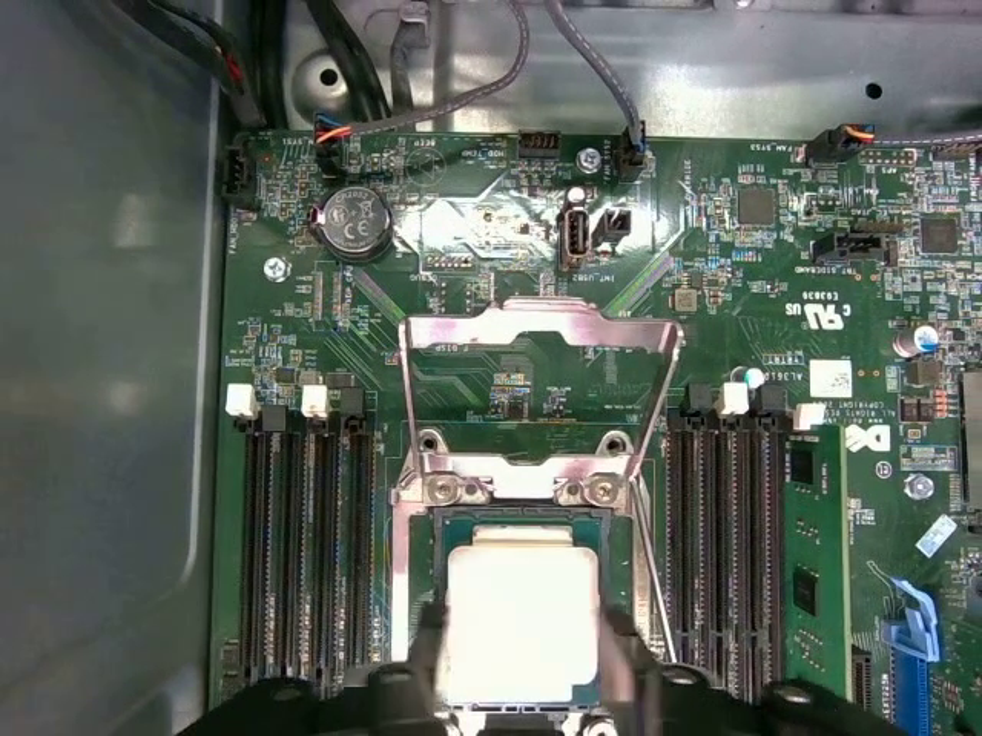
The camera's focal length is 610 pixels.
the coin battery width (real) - 0.9 inches.
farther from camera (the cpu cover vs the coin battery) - The coin battery.
